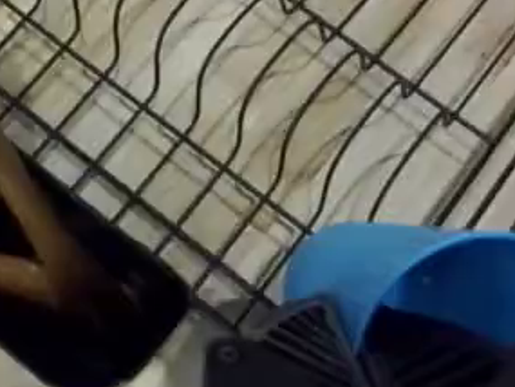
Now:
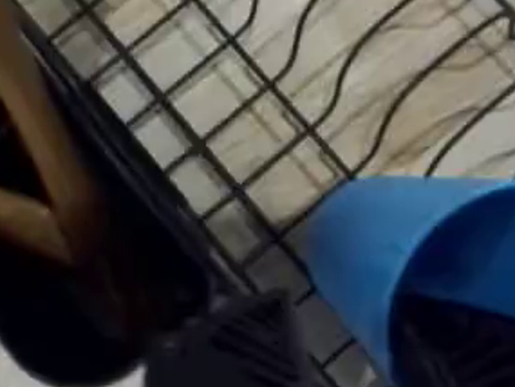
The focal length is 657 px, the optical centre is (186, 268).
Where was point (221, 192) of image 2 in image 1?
[161, 233]
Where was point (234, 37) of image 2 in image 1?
[144, 104]
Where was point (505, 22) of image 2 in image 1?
[357, 57]
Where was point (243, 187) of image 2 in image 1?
[178, 225]
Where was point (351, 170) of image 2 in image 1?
[264, 195]
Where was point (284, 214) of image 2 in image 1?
[219, 241]
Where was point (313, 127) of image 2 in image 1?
[226, 165]
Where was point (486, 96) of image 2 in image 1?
[356, 117]
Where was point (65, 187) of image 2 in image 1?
[49, 241]
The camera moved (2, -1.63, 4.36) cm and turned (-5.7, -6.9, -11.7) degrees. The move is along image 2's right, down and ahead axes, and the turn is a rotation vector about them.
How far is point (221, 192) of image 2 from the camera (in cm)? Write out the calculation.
In image 1: (161, 233)
Lens distortion: small
Without the rotation = (161, 233) rotated by (5.7, 6.9, 11.7) degrees = (254, 171)
Shift in x = 254 - 221 = 33 px
Pixels from centre = 254 - 186 = 68 px
Depth = (focal length * move right - pixels from centre * move ahead) / shift = (657 * 2 - 68 * 4.36) / 33 = (1314 - 296.48) / 33 = 1017.52 / 33 = 30.8 cm
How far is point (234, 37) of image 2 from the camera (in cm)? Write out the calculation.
In image 1: (144, 104)
Lens distortion: small
Without the rotation = (144, 104) rotated by (5.7, 6.9, 11.7) degrees = (265, 35)
Shift in x = 265 - 234 = 31 px
Pixels from centre = 265 - 186 = 79 px
Depth = (focal length * move right - pixels from centre * move ahead) / shift = (657 * 2 - 79 * 4.36) / 31 = (1314 - 344.44) / 31 = 969.56 / 31 = 31.3 cm
